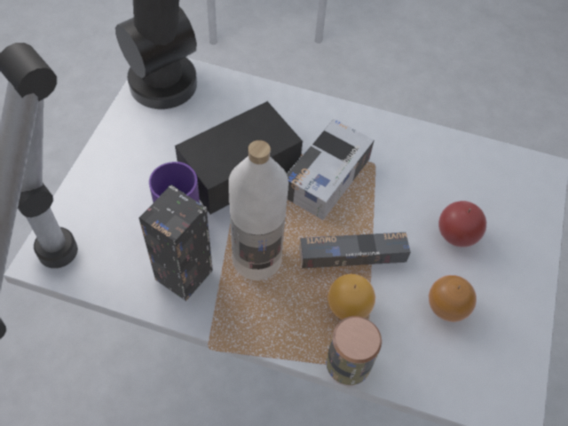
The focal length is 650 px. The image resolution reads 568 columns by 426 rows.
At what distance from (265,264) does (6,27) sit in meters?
1.739

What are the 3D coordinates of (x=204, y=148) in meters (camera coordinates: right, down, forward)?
(-0.144, -0.117, 1.180)

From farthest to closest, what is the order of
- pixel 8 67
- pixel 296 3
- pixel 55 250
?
1. pixel 296 3
2. pixel 55 250
3. pixel 8 67

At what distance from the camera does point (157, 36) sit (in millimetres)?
1193

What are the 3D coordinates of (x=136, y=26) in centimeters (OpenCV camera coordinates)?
(-27.2, -34.3, 119.6)

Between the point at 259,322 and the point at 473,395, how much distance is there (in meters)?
0.364

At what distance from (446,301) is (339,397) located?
696 millimetres

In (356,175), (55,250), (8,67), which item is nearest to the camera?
(8,67)

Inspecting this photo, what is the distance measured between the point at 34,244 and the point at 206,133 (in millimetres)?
359

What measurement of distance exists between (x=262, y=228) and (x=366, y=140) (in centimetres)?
34.9

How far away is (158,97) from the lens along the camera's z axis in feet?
4.286

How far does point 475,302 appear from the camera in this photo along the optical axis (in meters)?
1.069

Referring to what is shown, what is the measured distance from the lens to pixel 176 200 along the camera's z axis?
3.197 ft

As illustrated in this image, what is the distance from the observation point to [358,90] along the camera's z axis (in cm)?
223.9

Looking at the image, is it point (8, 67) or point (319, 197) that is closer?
point (8, 67)

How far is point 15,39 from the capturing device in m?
2.300

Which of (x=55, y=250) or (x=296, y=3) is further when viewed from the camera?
(x=296, y=3)

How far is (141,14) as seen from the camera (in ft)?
3.766

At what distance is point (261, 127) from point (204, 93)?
215 millimetres

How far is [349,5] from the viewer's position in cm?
247.6

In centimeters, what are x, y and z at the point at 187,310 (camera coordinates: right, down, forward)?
(-16.2, 16.4, 109.7)

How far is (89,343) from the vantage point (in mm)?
1708

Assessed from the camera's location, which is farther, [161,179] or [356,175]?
[356,175]
